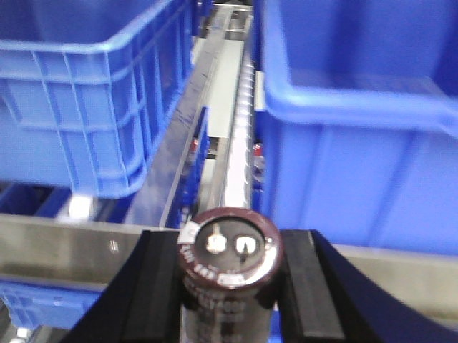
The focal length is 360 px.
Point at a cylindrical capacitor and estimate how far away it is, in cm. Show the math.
Location: (230, 246)
Opposite edges: (183, 275), (275, 275)
Size in pixels = 275 − 183 = 92 px
True size ≈ 2.2 cm
Depth = focal length × true size / size in pixels = 360 × 2.2 / 92 = 8.6 cm
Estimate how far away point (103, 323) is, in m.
0.073
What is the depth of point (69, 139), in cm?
36.3
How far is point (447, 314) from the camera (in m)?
0.349
